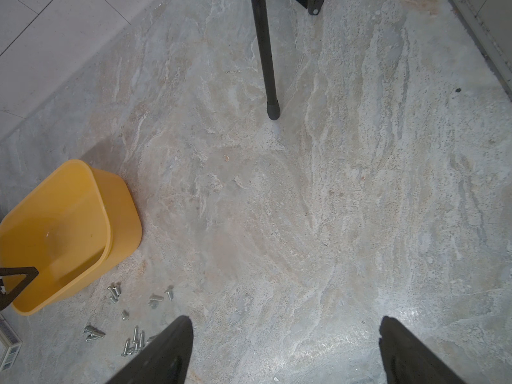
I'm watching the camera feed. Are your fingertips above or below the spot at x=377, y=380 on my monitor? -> Above.
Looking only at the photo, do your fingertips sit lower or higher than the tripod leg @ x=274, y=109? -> Lower.
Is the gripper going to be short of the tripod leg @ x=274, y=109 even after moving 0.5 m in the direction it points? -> No.
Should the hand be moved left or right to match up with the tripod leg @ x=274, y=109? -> Left.
